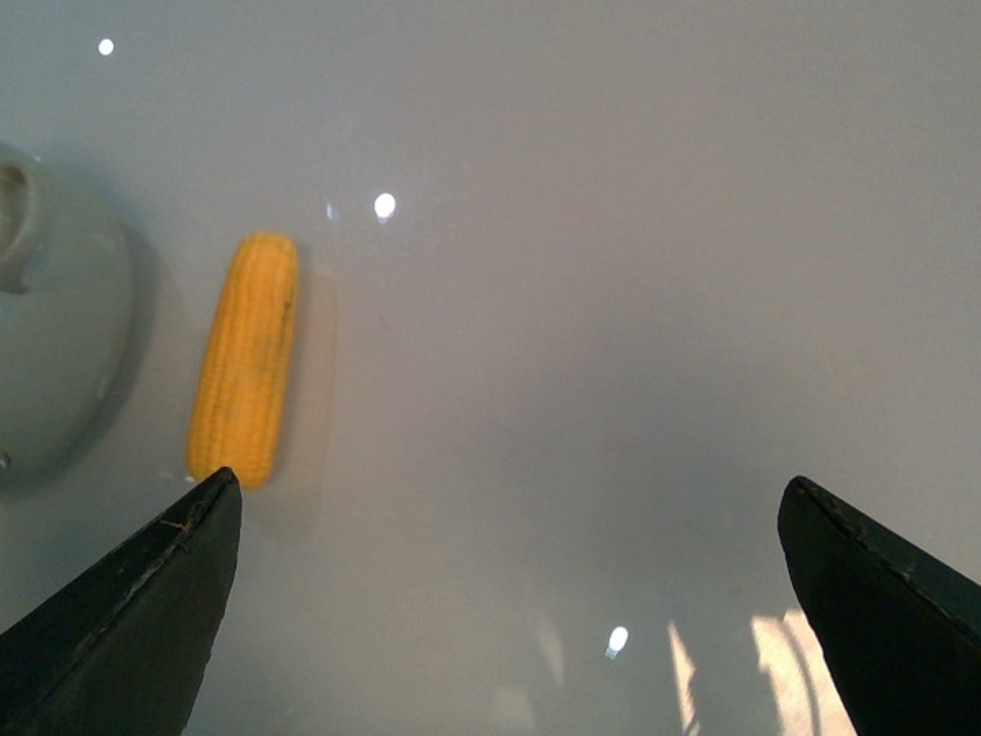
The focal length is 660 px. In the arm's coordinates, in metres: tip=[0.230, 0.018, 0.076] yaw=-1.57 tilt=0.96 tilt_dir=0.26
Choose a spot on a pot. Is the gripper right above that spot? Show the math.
Pot: pixel (61, 326)
Spot straight below the gripper: (646, 582)
Error right in the image: about -0.317 m
Error up in the image: about 0.139 m
Image right, in the arm's axes = (cos(yaw), sin(yaw)) = (cos(-1.57), sin(-1.57)) = (0.001, -1.000)
Image up, in the arm's axes = (-sin(yaw), cos(yaw)) = (1.000, 0.001)
Move = error right * image right + error up * image up = -0.317 * (0.001, -1.000) + 0.139 * (1.000, 0.001) = (0.139, 0.317) m
New position = tip + move = (0.230, 0.018) + (0.139, 0.317) = (0.369, 0.335) m
Length of the move = sqrt(0.139^2 + 0.317^2) = 0.346 m
Lined up (within 0.02 m)? 0.346 >= 0.02, so no
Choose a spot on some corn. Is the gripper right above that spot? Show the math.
Corn: pixel (247, 358)
Spot straight below the gripper: (646, 582)
Error right in the image: about -0.207 m
Error up in the image: about 0.119 m
Image right, in the arm's axes = (cos(yaw), sin(yaw)) = (cos(-1.57), sin(-1.57)) = (0.001, -1.000)
Image up, in the arm's axes = (-sin(yaw), cos(yaw)) = (1.000, 0.001)
Move = error right * image right + error up * image up = -0.207 * (0.001, -1.000) + 0.119 * (1.000, 0.001) = (0.119, 0.207) m
New position = tip + move = (0.230, 0.018) + (0.119, 0.207) = (0.349, 0.225) m
Length of the move = sqrt(0.119^2 + 0.207^2) = 0.239 m
Lined up (within 0.02 m)? 0.239 >= 0.02, so no
